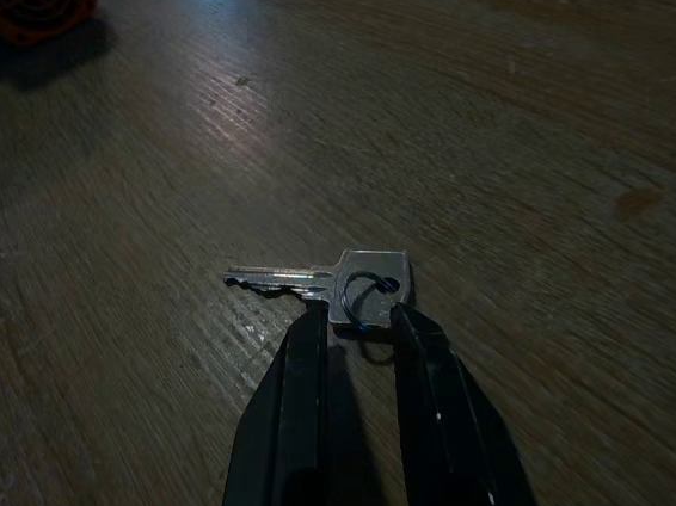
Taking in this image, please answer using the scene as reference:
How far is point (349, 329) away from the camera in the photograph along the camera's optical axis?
11.3cm

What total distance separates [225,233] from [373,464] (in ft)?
0.27

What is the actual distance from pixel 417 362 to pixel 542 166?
84 millimetres

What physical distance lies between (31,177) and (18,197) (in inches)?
0.41

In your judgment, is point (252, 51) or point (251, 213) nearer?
point (251, 213)

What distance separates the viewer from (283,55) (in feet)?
0.67

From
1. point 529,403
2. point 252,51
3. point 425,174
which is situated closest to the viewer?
point 529,403

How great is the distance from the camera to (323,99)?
0.18 meters

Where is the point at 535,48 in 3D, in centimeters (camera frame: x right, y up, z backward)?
(7.2, 7.5, -17.7)

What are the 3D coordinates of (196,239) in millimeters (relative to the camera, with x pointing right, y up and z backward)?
(-44, 4, -147)

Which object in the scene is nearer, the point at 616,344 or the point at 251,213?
the point at 616,344

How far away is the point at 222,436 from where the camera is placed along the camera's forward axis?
10.9 cm

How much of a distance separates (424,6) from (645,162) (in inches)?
4.69

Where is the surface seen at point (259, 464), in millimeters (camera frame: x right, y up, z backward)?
(-11, -31, -68)

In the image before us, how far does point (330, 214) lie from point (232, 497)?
3.65 inches

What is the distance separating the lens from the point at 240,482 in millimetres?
66

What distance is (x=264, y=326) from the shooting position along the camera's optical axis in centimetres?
12.5

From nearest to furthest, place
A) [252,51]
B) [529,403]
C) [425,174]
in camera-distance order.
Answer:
[529,403] → [425,174] → [252,51]

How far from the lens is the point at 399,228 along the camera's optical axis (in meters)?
0.14

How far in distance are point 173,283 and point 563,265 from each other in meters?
0.11

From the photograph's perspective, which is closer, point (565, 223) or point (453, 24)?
point (565, 223)

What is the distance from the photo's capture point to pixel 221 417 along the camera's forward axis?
0.366ft

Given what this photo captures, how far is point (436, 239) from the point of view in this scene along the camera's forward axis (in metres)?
0.13
